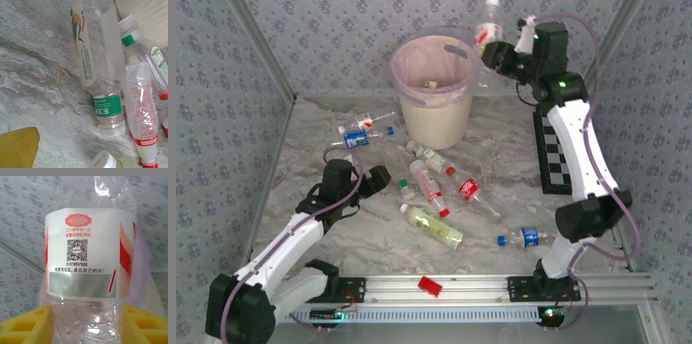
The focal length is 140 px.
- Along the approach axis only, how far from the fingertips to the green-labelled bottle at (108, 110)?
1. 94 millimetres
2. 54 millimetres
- 1.
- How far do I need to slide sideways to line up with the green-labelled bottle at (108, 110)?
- right: 3 millimetres
